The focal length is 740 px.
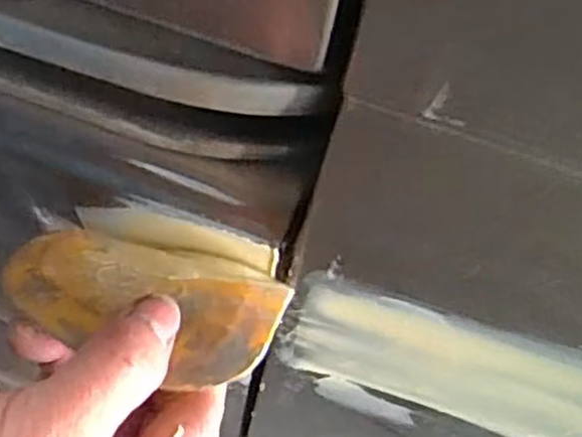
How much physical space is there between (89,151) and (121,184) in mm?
16

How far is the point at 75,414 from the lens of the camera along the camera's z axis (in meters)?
0.197

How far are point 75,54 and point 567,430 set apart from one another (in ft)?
0.816

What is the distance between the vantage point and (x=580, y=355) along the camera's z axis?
0.849ft

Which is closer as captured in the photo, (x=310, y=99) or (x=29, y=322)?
(x=310, y=99)

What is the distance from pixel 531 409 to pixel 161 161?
0.611ft

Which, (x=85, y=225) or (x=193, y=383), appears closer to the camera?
(x=193, y=383)

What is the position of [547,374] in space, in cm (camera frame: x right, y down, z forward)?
(9.7, 5.9, 28.1)

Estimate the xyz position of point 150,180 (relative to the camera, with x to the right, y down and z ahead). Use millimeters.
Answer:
(-50, -13, 261)

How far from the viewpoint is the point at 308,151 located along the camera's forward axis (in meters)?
0.245

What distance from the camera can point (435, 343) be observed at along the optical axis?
11.30 inches

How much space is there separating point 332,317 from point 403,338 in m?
0.029

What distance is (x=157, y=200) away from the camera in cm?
26.6

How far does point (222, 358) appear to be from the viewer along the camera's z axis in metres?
0.234

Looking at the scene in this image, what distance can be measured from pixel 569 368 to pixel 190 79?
0.170 m

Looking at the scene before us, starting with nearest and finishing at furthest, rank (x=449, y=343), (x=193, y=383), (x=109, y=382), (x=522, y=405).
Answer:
(x=109, y=382) < (x=193, y=383) < (x=449, y=343) < (x=522, y=405)

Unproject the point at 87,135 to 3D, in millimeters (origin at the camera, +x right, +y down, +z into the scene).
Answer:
(-71, -29, 254)

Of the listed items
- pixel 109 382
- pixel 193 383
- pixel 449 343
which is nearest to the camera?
pixel 109 382

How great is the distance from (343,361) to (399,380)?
1.04 inches

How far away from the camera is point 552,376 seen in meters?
0.280

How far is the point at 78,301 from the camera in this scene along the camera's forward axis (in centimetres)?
24.7

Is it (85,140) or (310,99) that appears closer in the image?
(310,99)

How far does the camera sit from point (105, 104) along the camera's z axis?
0.239 meters
